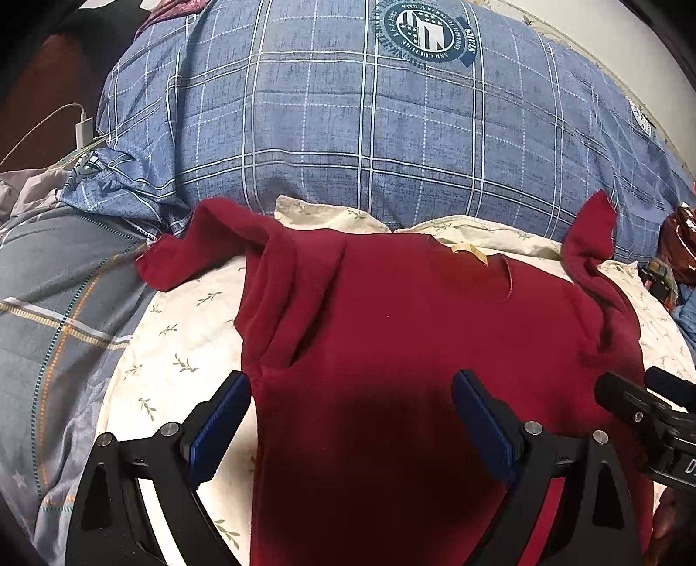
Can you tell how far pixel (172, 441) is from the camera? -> 58 mm
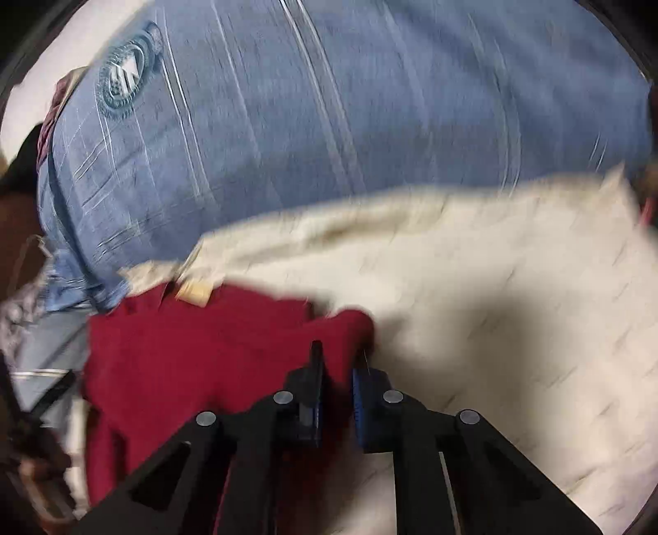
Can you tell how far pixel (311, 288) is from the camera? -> 217 mm
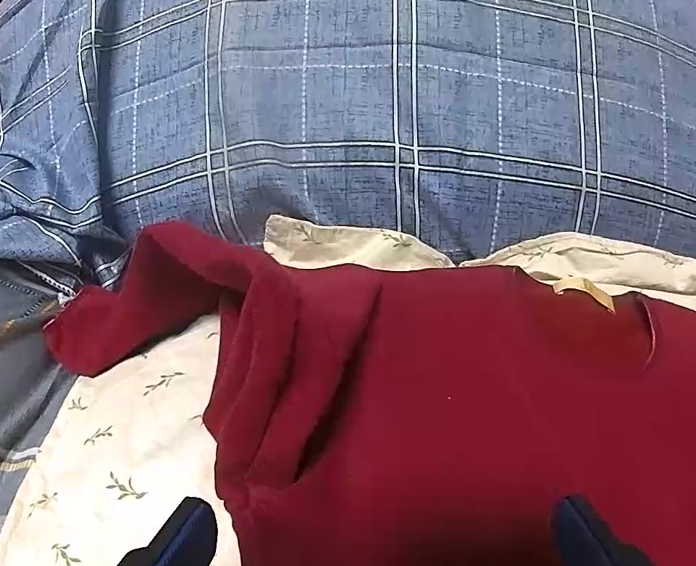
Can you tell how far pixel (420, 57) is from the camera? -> 325 mm
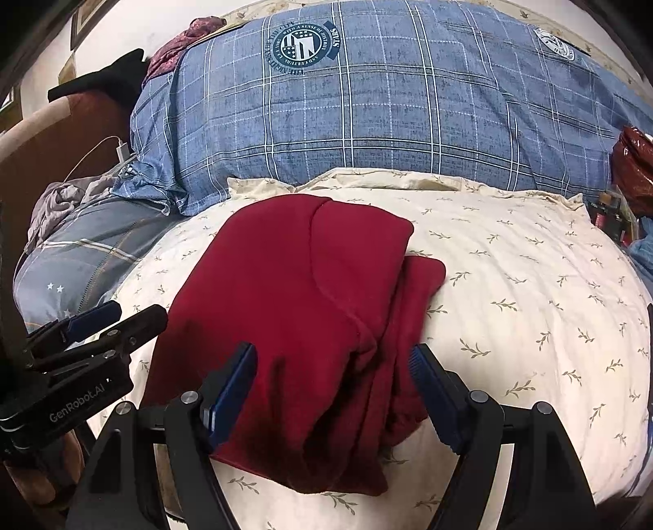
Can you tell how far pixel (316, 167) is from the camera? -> 445 mm
